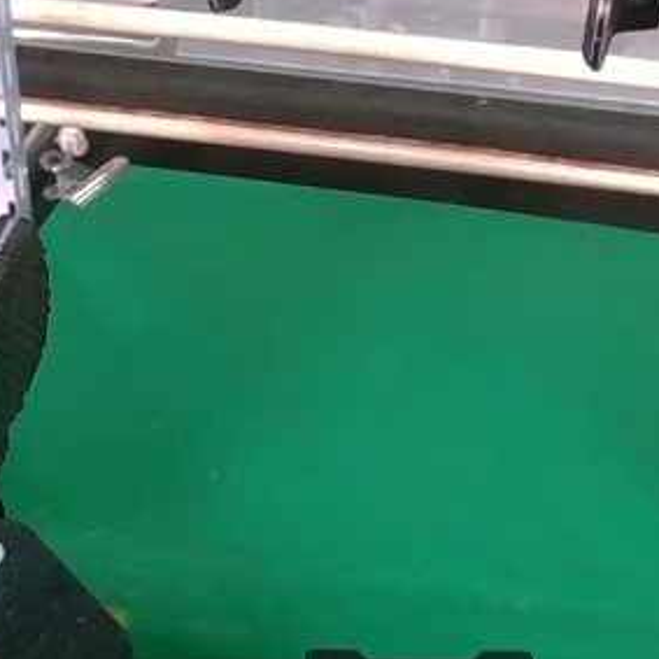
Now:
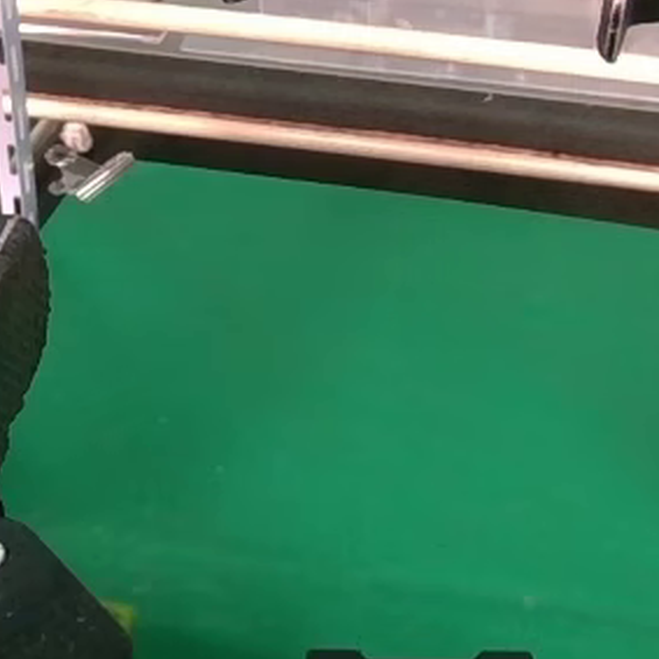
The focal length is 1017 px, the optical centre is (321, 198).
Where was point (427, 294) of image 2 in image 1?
[421, 298]
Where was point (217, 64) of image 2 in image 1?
[212, 68]
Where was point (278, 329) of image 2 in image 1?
[272, 333]
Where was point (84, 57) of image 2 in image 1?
[79, 61]
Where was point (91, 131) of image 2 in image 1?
[87, 135]
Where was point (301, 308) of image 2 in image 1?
[295, 312]
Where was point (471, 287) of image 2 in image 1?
[465, 291]
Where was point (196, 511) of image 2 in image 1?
[190, 515]
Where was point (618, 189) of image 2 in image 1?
[612, 192]
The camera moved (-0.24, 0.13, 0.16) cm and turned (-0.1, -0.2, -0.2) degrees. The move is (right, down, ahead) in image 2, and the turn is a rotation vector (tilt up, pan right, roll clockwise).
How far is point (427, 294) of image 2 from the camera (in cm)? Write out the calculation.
Match in image 1: (421, 298)
Lens distortion: small
Without the rotation = (421, 298) rotated by (0.1, 0.2, 0.2) degrees = (424, 297)
Parallax in x = 424 − 427 = -3 px, too small to triangulate
Depth by eye ≈ 70.7 cm
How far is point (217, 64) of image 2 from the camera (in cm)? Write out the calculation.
Match in image 1: (212, 68)
Lens distortion: small
Without the rotation = (212, 68) rotated by (0.1, 0.2, 0.2) degrees = (216, 66)
Parallax in y = 66 − 64 = 2 px, too small to triangulate
Depth by eye ≈ 101.0 cm
